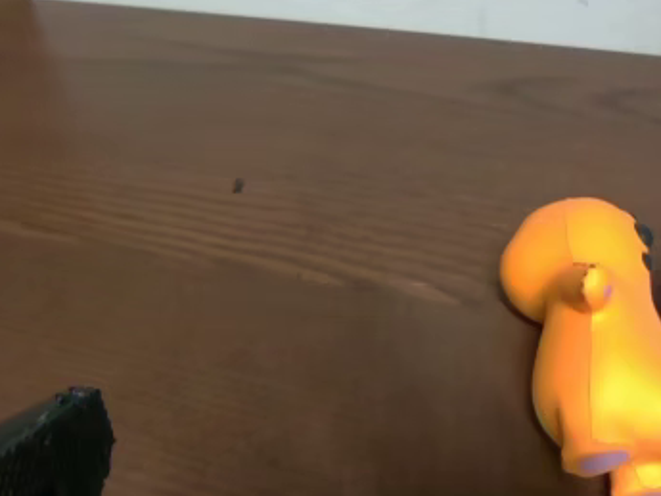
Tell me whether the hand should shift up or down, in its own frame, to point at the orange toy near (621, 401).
down
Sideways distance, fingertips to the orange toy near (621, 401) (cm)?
8.2 cm to the right
